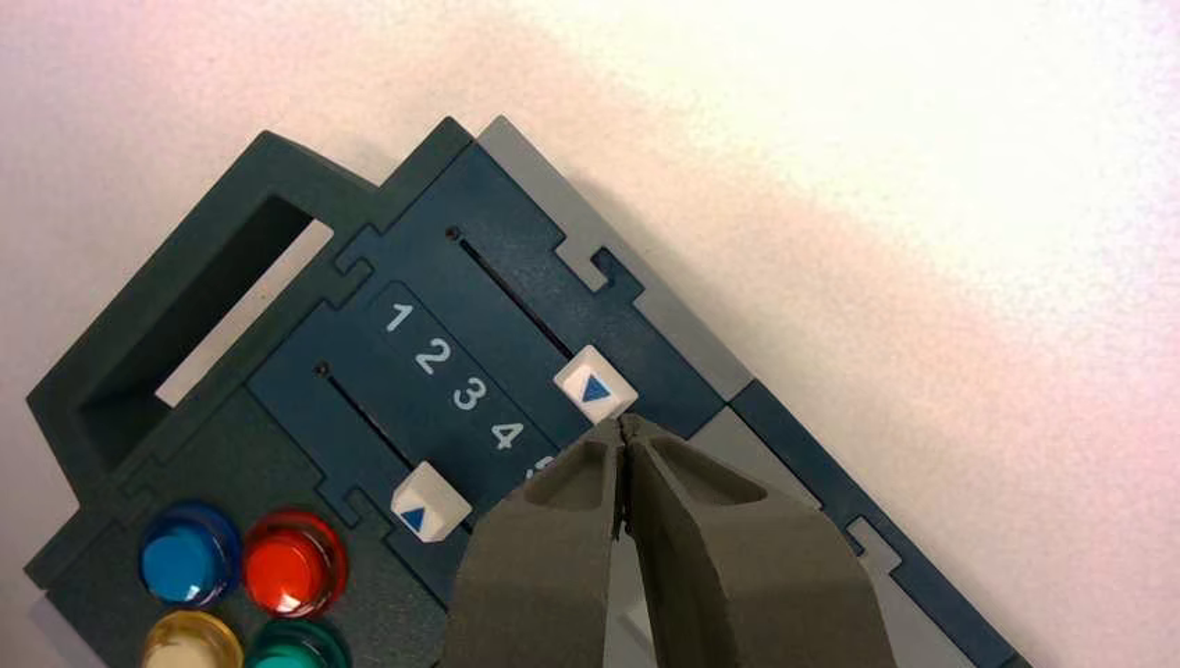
Prompt: Need depth of the twin white knob from the camera. Use inches.
Response: 6.1 inches.

Prompt: Could you tell me whether the round coloured push button would fit into a gap 3 inches wide?
Response: Yes.

Prompt: For a two-finger grasp, how wide is the twin white knob in inches?
Response: 0.7 inches.

Prompt: If you measured straight from the round coloured push button at (x=287, y=568) to the top slider at (x=597, y=384) with a ruler, what would you get in inches?
Response: 4.1 inches.

